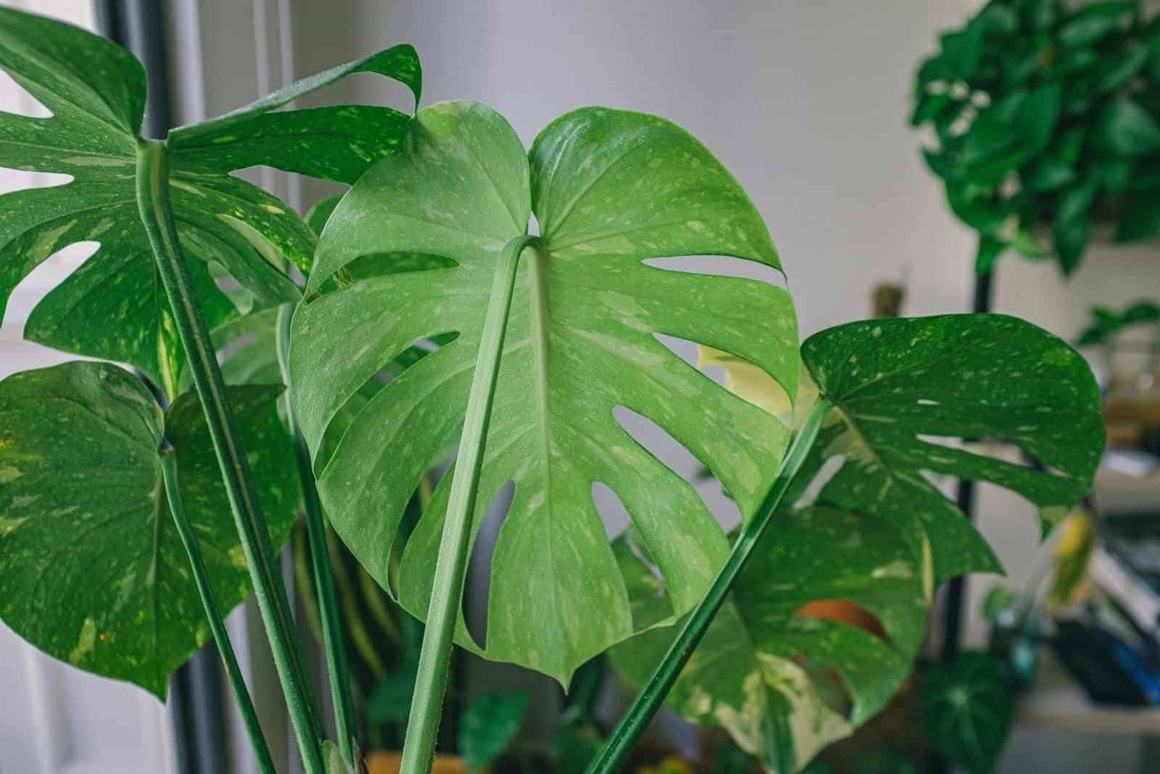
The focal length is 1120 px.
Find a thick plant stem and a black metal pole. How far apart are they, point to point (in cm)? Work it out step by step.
Thick plant stem: pixel (322, 565), depth ≈ 65.4 cm
Black metal pole: pixel (963, 505), depth ≈ 157.9 cm
Gap in the image plane ≈ 69.2 cm
Depth gap = 157.9 − 65.4 = 92.5 cm
Straight-line distance = √(gap in the image plane² + depth gap²) = √(69.2² + 92.5²) = 115.5 cm
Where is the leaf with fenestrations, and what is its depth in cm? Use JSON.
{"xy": [545, 362], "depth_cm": 63.8}
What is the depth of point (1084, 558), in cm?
161.0
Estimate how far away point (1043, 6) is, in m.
1.43
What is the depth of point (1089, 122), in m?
1.42
